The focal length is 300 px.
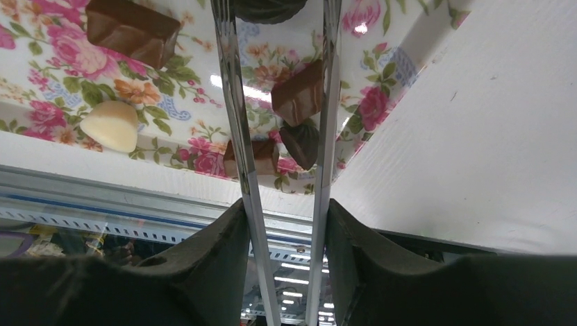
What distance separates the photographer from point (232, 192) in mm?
266

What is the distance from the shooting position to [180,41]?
5.89 inches

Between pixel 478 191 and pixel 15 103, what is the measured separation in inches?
13.39

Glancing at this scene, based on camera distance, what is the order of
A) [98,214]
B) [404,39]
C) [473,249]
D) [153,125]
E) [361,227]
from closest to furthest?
[361,227]
[404,39]
[153,125]
[98,214]
[473,249]

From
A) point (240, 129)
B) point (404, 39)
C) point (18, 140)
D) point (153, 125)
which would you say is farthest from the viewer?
point (18, 140)

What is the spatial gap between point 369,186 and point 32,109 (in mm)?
245

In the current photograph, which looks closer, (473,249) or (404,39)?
(404,39)

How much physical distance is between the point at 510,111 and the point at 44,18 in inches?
10.03

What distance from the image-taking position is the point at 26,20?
0.475 ft

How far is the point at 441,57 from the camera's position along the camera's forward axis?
0.500 ft

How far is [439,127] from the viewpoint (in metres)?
0.191

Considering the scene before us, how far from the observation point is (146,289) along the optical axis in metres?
0.044

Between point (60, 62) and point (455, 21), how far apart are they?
196 millimetres

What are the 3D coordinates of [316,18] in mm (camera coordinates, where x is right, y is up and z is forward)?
(13, 66, 137)

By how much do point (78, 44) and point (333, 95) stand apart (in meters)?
0.134

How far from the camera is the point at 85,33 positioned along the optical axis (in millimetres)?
148

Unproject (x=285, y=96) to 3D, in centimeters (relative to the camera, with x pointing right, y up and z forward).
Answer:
(-0.2, 3.5, 16.0)

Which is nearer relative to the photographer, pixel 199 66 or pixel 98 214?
pixel 199 66

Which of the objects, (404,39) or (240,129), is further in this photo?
(404,39)

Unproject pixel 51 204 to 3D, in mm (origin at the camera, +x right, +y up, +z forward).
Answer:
(-246, -43, 309)

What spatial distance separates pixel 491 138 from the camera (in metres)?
0.196

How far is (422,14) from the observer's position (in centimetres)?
13.2

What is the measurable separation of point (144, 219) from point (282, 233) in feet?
0.494
